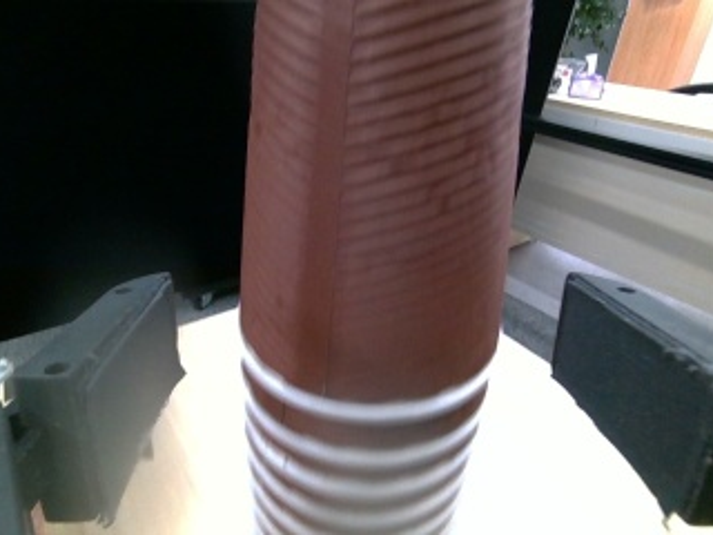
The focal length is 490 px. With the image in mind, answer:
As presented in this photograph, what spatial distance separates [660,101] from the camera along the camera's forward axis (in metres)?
1.675

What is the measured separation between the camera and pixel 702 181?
1352mm

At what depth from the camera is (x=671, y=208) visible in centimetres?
143.1

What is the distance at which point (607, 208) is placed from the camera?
62.26 inches

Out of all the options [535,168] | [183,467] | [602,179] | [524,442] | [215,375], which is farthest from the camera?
[535,168]

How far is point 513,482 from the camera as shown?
43.0cm

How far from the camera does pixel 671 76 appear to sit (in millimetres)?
3557

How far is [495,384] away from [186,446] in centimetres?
32.7

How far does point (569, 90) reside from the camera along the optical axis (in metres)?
1.680

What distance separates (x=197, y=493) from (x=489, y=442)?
10.58 inches

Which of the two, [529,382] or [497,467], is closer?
[497,467]

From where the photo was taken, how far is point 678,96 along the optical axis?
1.811 meters

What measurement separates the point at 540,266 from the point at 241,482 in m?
1.885

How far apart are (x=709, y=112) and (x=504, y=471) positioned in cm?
154.2

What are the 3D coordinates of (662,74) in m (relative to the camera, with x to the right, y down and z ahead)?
(2.176, -1.376, 3.586)

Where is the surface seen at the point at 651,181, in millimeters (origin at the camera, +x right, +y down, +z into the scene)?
(851, -249, 1455)

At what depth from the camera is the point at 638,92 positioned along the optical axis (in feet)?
6.011

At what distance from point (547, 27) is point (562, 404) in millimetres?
1114

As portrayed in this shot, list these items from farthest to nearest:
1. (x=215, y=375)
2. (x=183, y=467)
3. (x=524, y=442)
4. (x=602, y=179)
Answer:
(x=602, y=179) > (x=215, y=375) > (x=524, y=442) > (x=183, y=467)

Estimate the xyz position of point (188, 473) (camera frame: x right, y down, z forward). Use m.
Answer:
(-0.148, 0.181, 0.415)

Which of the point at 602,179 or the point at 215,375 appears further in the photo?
the point at 602,179

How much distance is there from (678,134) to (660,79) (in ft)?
9.332

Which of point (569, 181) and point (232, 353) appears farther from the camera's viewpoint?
point (569, 181)

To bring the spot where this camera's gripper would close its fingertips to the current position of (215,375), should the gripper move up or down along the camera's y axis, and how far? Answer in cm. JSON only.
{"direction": "down", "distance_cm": 11.2}

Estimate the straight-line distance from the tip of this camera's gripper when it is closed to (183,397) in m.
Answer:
0.439

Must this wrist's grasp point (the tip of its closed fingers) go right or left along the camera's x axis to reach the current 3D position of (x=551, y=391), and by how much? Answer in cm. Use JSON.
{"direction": "right", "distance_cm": 20.8}

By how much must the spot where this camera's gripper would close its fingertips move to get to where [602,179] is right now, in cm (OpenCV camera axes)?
(76.7, -28.2, 145.4)
